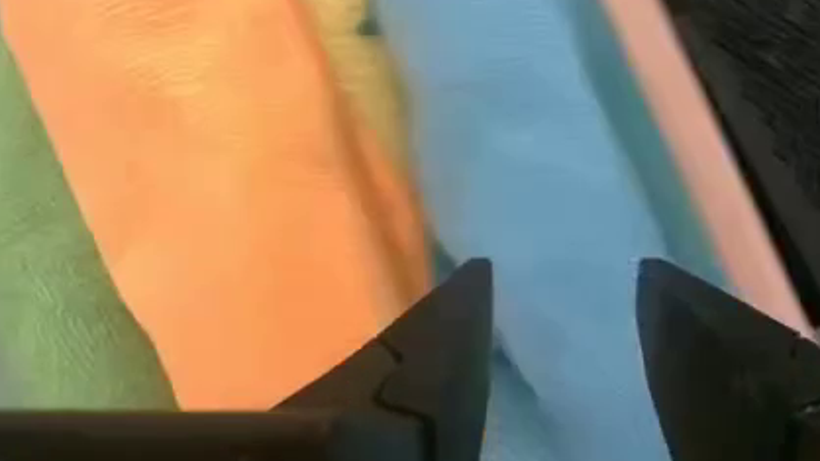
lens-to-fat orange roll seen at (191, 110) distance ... 148 millimetres
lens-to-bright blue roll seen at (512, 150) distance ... 153 millimetres
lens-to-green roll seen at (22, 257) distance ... 158 millimetres
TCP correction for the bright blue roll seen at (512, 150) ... Left 8 millimetres, up 7 millimetres
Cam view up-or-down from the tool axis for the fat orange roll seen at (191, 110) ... Up
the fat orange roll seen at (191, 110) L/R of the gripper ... Left
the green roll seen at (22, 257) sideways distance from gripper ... Left 131 millimetres
